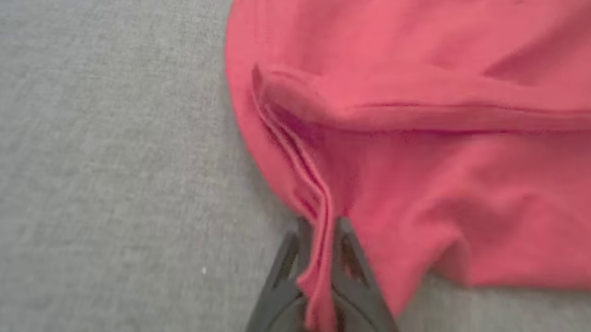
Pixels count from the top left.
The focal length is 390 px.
**Question:** distance camera pixel <192, 296>
a. 20 centimetres
b. 10 centimetres
**Answer:** b

**Question:** Find how much deeper pixel <394, 13> is than pixel <117, 207> in this image.
a. 5 centimetres
b. 7 centimetres
**Answer:** b

**Question:** Work out how far pixel <10, 272> is from the camera's viewpoint.
a. 4 centimetres
b. 6 centimetres
c. 9 centimetres
d. 15 centimetres
**Answer:** c

